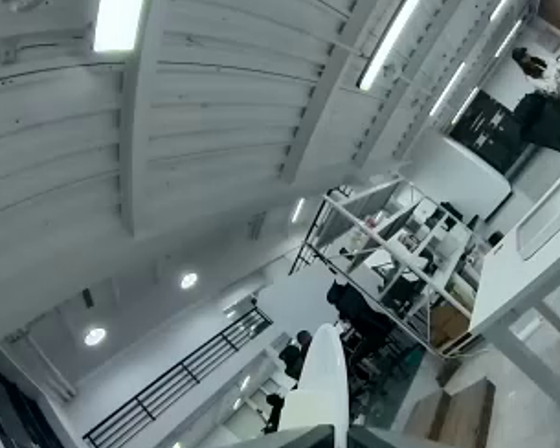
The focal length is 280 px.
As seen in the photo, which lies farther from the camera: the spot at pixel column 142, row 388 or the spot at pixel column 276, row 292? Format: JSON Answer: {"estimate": "spot at pixel column 276, row 292"}
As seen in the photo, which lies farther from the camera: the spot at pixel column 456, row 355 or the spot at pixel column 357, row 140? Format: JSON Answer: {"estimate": "spot at pixel column 357, row 140"}
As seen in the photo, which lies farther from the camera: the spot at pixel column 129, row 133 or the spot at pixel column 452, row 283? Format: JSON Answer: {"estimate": "spot at pixel column 452, row 283"}
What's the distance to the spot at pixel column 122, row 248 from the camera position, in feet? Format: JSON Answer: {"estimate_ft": 6.1}
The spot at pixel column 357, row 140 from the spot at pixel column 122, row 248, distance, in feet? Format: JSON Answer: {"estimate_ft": 10.8}
